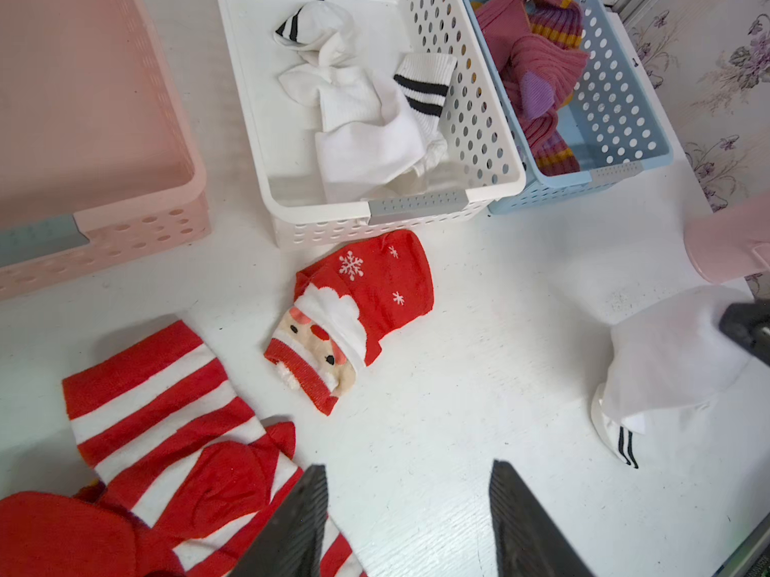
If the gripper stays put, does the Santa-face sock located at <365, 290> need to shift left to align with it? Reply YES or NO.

NO

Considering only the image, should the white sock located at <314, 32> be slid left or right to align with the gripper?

right

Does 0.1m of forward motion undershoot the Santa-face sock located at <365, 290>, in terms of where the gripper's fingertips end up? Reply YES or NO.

YES

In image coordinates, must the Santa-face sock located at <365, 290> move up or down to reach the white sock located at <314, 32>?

up

